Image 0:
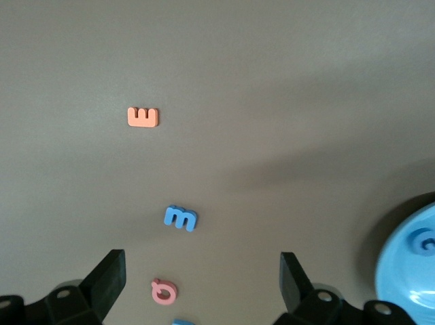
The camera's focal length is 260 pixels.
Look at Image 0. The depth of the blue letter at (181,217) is 31.5 cm.
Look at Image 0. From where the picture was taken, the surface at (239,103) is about 28.4 cm away.
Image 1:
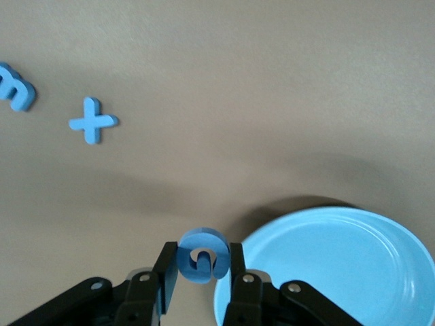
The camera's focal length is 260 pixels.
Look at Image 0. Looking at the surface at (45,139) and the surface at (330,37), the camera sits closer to the surface at (330,37).
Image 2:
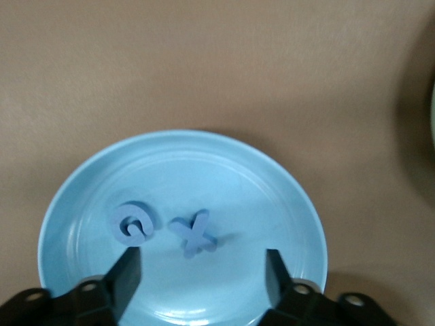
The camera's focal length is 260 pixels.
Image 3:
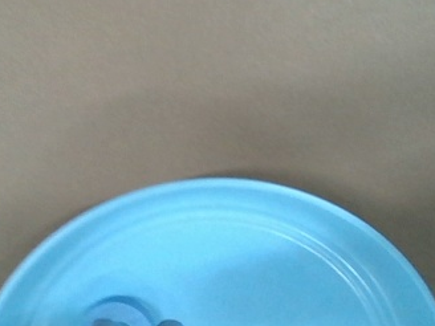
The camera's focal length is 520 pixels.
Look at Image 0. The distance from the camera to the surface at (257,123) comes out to 28.8 cm.
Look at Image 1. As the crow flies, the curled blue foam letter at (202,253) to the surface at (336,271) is 16.1 cm.
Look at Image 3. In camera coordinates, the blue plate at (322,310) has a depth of 22.0 cm.
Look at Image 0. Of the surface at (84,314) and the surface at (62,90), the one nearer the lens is the surface at (84,314).
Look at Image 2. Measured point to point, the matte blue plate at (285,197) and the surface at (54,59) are 18.0 cm apart.
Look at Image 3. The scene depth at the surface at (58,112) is 20.6 cm.
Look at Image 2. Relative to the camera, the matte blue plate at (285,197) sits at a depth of 17.9 cm.
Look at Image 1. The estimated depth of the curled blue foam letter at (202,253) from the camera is 15.7 cm.
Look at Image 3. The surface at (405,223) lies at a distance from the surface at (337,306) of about 4.6 cm.
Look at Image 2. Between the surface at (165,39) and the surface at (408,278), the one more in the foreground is the surface at (165,39).
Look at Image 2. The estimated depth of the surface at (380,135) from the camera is 18.6 cm.
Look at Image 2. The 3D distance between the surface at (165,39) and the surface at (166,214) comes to 12.0 cm.
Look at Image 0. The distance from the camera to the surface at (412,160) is 28.6 cm.
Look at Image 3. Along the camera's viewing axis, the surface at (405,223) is 22.5 cm out.
